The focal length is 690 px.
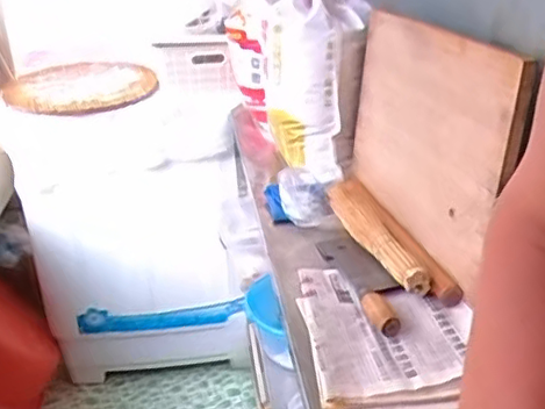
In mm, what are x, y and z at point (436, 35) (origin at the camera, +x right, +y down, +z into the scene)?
(206, -212, 856)

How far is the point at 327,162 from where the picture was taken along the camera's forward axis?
115.8 centimetres

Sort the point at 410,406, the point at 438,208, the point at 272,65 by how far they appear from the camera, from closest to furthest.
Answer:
the point at 410,406 → the point at 438,208 → the point at 272,65

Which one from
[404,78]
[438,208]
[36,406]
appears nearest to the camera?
[438,208]

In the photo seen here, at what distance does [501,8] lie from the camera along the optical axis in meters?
0.79

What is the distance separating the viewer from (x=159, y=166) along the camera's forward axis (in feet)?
5.21

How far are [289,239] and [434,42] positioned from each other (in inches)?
13.50

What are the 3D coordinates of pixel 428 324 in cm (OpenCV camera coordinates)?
(18.1, 14.0, 79.3)

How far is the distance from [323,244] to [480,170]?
291 mm

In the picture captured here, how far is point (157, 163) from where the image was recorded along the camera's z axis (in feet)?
5.17

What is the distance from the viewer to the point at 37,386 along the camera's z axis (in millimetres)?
1789

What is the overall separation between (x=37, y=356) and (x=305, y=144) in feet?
3.34

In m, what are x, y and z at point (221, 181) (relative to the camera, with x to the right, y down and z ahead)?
(-0.127, -0.056, 1.724)

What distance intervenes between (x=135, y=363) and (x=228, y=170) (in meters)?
0.63

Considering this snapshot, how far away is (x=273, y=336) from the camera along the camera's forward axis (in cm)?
136.1

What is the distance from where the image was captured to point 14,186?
166.1cm

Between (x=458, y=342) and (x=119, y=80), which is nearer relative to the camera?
(x=458, y=342)

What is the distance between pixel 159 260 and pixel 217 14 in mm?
700

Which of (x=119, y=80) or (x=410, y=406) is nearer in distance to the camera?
(x=410, y=406)

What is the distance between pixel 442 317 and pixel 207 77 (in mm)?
896

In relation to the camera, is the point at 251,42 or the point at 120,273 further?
the point at 120,273

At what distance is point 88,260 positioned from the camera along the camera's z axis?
5.831ft

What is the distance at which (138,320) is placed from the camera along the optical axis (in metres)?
1.84
